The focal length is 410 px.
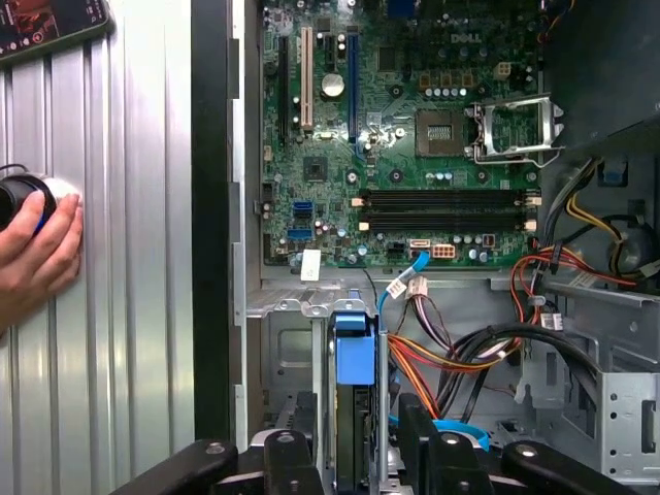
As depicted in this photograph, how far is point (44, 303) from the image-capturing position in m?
0.392

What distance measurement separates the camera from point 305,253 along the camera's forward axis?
30.9 cm

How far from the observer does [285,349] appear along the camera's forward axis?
1.246 feet

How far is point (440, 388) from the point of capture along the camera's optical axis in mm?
316

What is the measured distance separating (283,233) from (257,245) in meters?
0.026

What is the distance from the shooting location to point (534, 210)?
1.156 feet

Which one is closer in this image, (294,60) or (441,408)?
(441,408)

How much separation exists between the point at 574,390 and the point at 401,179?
0.214 metres

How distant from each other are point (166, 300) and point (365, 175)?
0.729 feet

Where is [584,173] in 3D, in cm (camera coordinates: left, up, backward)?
(-21.3, 6.6, -33.8)

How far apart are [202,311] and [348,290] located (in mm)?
135

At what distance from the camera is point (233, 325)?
21.5 cm

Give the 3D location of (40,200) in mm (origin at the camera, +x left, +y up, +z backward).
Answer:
(256, 46, -356)

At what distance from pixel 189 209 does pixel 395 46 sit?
240 mm

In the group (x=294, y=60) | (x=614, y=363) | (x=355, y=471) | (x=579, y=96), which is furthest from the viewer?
(x=294, y=60)

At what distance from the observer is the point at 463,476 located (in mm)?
88

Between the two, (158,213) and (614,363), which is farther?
(158,213)

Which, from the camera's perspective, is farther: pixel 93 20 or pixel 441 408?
pixel 93 20

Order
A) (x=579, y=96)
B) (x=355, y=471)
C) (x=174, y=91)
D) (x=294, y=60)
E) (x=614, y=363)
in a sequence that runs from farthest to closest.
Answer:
(x=174, y=91), (x=294, y=60), (x=579, y=96), (x=614, y=363), (x=355, y=471)

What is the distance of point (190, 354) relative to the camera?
390mm

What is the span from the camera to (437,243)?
35.6 centimetres

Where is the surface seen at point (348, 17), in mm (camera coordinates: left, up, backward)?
(-16, 210, -359)

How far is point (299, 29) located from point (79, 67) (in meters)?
0.218
